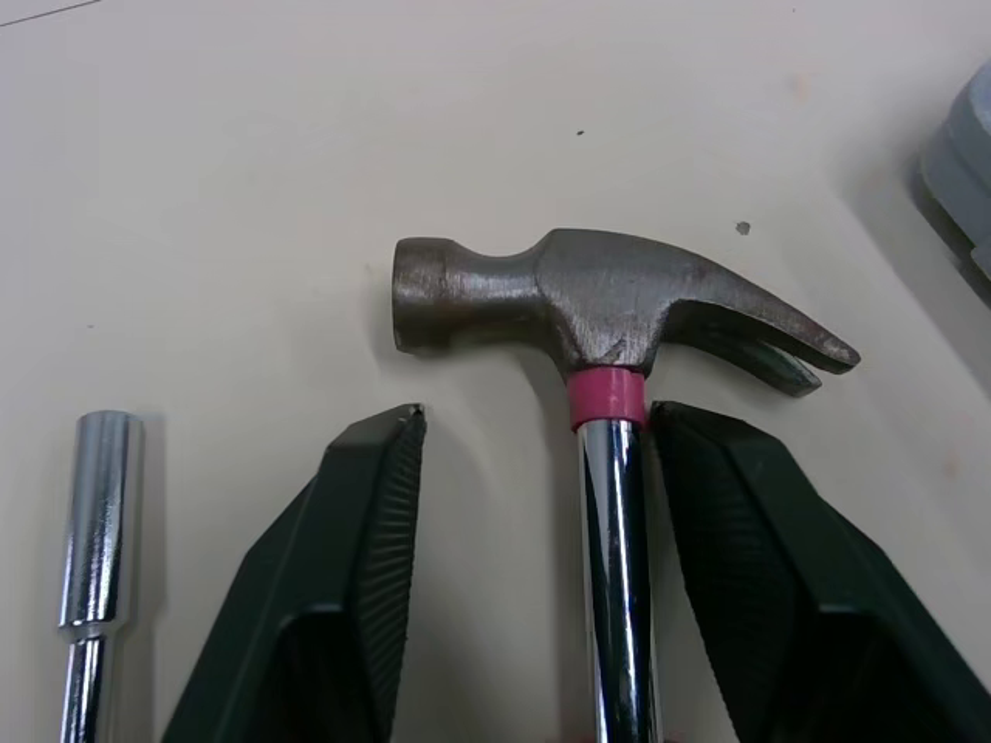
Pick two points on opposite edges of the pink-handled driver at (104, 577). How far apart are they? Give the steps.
True size ≈ 1.0 cm
Edge pixels: (64, 574), (132, 580)
Apparent size = √((132 - 64)² + (580 - 574)²) = 68 px
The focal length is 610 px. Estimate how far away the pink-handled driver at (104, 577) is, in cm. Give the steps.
Depth = focal length × true size / apparent size = 610 × 1.0 / 68 = 9.0 cm
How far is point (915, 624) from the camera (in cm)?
6.0
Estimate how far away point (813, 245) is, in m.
0.116
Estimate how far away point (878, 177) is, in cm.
12.1
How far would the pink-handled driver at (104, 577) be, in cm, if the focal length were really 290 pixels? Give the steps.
Depth = focal length × true size / apparent size = 290 × 1.0 / 68 = 4.3 cm
